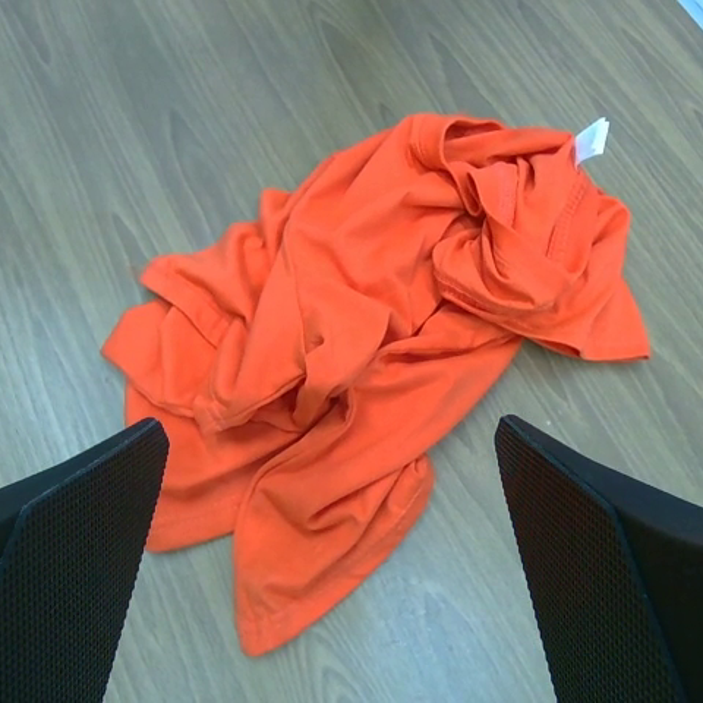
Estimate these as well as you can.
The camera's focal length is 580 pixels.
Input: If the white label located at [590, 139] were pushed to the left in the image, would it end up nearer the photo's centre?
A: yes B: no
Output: A
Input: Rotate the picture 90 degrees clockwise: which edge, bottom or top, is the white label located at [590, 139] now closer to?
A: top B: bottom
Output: B
